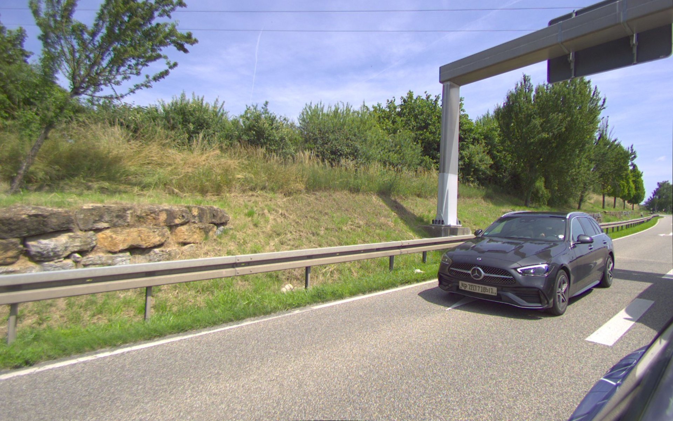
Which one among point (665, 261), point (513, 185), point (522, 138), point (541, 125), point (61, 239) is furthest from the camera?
point (513, 185)

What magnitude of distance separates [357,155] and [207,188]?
704 cm

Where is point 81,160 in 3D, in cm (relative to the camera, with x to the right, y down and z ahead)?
(-583, -103, 809)

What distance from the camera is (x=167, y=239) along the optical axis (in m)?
7.13

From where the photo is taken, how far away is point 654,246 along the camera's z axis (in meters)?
14.2

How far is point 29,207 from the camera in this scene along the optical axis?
554cm

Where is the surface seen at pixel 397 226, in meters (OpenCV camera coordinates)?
(2.29, 0.68, 12.11)

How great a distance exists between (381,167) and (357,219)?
187 inches

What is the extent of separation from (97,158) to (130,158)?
752mm

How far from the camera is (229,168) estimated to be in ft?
34.5

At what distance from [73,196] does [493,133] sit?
2686cm

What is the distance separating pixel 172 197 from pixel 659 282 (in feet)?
36.1

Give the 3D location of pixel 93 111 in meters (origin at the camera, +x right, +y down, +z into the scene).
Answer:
(-8.20, -3.15, 11.98)

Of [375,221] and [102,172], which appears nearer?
[102,172]

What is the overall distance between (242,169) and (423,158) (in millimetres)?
11179

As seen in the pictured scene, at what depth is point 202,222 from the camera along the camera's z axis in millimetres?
7866

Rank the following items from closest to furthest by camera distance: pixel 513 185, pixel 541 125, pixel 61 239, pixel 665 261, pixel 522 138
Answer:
pixel 61 239 < pixel 665 261 < pixel 541 125 < pixel 522 138 < pixel 513 185

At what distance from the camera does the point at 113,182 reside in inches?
330

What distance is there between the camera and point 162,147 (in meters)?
11.2

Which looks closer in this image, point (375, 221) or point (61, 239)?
point (61, 239)

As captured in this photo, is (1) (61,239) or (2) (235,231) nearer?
(1) (61,239)

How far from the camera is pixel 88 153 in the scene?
868 centimetres

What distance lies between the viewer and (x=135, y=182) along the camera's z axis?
29.0 feet
